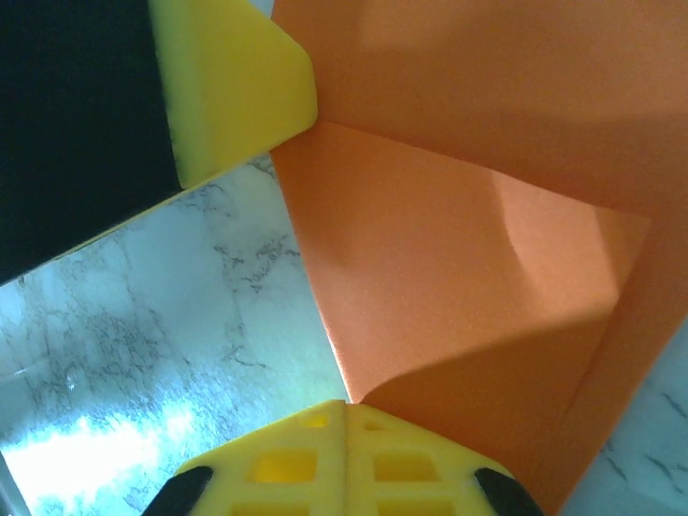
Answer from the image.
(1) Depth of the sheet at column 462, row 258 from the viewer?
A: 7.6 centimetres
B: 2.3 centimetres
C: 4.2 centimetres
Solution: A
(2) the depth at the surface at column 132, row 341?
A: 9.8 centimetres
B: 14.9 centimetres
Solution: B
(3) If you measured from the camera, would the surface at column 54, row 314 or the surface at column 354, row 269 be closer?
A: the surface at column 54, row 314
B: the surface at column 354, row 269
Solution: B
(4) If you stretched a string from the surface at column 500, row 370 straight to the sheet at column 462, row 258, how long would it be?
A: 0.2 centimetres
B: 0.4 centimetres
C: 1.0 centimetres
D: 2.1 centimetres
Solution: D
